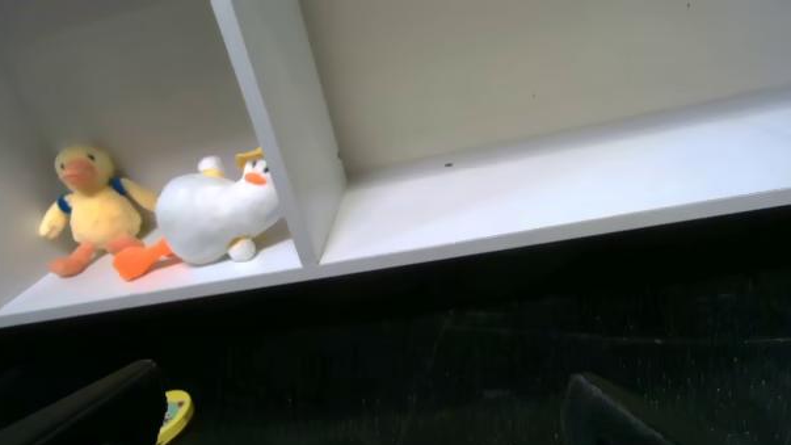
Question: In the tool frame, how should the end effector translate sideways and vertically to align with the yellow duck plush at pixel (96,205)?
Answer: In the tool frame, pointing the fingers straight at the yellow duck plush at pixel (96,205) calls for a shift of 0.282 metres left and 0.100 metres down.

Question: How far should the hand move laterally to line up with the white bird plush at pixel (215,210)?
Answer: Roughly 0.126 metres left for the white bird plush at pixel (215,210).

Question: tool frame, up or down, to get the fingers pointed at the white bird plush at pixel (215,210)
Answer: In the gripper's frame, pointing straight at the white bird plush at pixel (215,210) requires the gripper to move down.

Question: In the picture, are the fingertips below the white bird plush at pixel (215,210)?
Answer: Yes.

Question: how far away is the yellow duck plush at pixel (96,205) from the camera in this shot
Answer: Looks like 0.431 metres.

